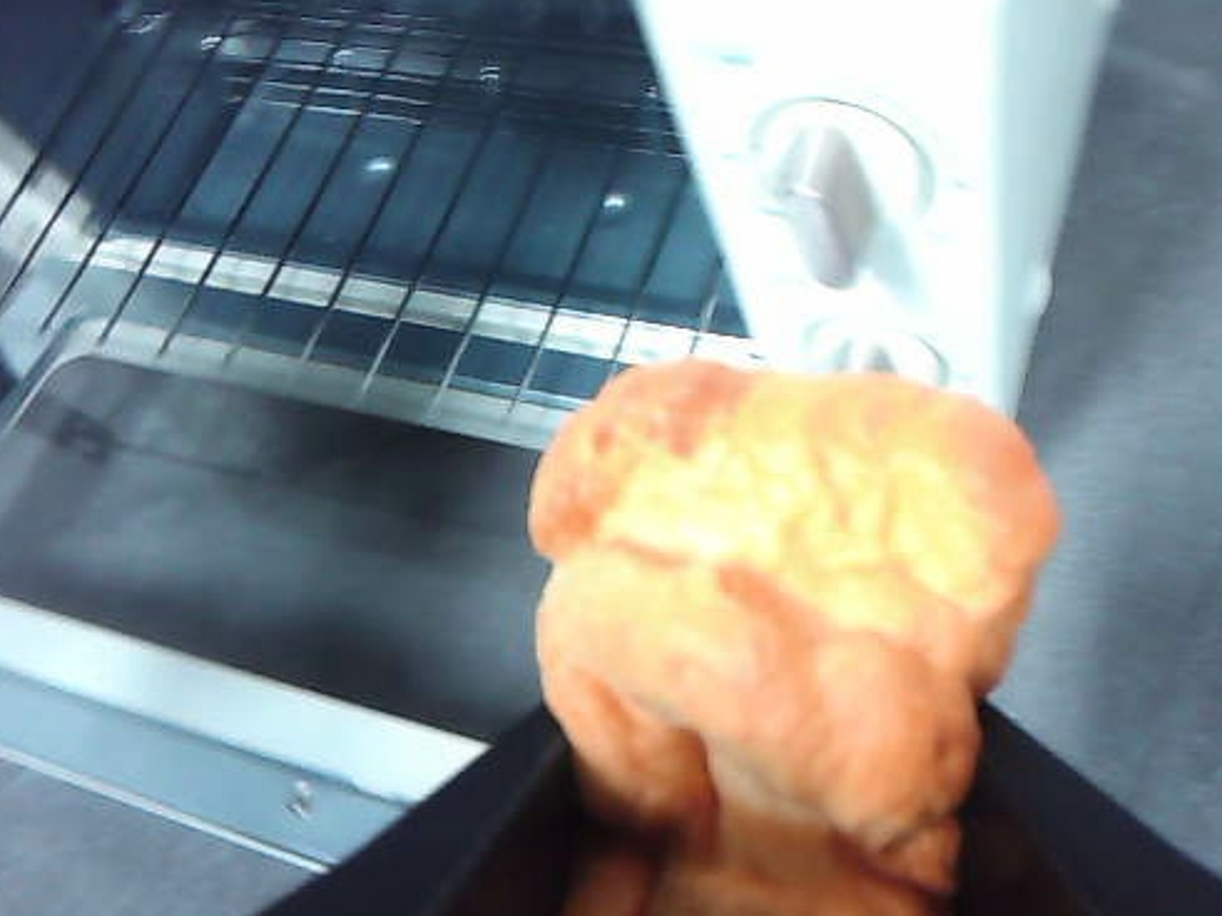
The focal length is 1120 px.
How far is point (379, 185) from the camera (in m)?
0.440
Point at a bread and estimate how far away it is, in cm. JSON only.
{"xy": [797, 558], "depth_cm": 9.7}
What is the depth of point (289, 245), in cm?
43.9
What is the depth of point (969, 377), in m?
0.292
